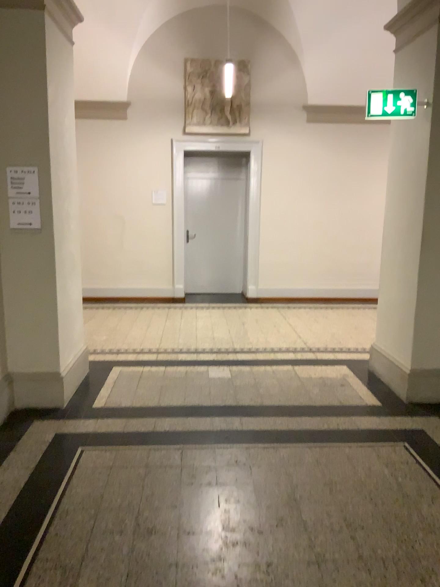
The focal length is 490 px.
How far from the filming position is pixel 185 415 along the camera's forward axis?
3459mm

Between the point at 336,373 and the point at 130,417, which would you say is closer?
the point at 130,417

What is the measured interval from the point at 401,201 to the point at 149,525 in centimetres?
309

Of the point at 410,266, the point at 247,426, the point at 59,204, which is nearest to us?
the point at 247,426

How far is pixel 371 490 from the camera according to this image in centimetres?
259

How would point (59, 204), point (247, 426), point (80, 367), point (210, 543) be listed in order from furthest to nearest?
point (80, 367)
point (59, 204)
point (247, 426)
point (210, 543)

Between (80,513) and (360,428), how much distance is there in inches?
73.5

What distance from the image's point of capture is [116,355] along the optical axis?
477 centimetres

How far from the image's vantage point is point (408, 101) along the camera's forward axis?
11.8ft

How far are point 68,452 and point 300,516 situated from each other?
144cm

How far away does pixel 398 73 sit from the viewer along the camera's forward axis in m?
3.83

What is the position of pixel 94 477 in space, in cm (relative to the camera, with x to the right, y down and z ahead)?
(-69, 105, 269)

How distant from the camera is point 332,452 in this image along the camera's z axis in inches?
118

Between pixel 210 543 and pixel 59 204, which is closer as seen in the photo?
pixel 210 543

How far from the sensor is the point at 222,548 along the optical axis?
84.8 inches

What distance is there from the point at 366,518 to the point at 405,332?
73.3 inches

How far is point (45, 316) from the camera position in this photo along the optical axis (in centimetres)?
359

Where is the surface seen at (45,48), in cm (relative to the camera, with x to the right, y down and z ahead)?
(-117, -161, 329)

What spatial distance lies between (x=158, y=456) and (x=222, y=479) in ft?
1.49

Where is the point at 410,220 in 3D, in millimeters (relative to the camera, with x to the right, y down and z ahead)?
(1547, -541, 3951)

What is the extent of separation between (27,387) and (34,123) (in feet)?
6.21

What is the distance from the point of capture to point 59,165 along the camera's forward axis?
11.4ft
